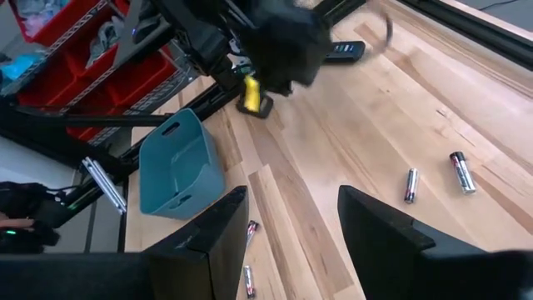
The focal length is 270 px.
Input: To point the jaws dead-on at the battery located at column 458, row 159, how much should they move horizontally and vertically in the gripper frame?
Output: Right: 21.2 centimetres and down: 6.6 centimetres
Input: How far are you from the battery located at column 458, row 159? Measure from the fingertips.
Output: Roughly 29.9 centimetres
